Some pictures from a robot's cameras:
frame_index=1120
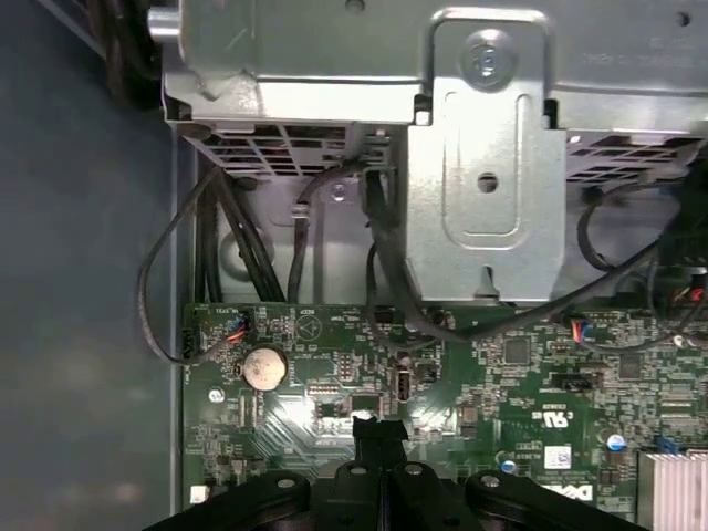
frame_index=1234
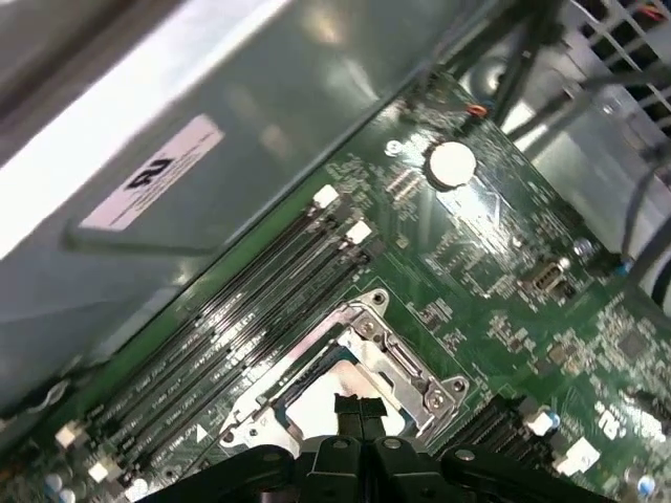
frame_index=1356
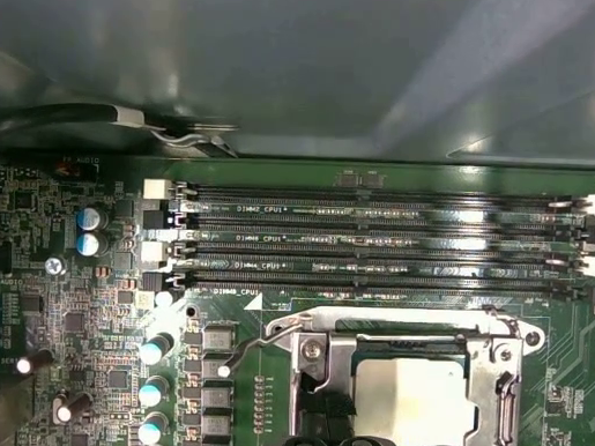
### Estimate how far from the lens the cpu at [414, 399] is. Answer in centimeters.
Somewhere near 16.2 cm.

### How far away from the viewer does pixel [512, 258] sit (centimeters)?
Close to 16.8 cm.

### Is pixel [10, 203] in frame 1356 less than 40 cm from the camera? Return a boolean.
True

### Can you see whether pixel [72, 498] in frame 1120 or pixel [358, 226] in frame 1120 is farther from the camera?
Pixel [358, 226] in frame 1120, by depth.

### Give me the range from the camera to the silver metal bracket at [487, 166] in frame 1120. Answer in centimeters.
13.2 cm or so.

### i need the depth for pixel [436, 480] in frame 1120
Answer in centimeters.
Roughly 10.7 cm from the viewpoint.

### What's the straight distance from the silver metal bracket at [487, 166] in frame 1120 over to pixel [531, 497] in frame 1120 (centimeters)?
approx 9.0 cm

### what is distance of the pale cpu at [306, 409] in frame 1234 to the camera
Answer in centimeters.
Around 18.5 cm.

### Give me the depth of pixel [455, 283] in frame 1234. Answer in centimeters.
Close to 19.6 cm.

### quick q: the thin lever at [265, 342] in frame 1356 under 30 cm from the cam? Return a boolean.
True

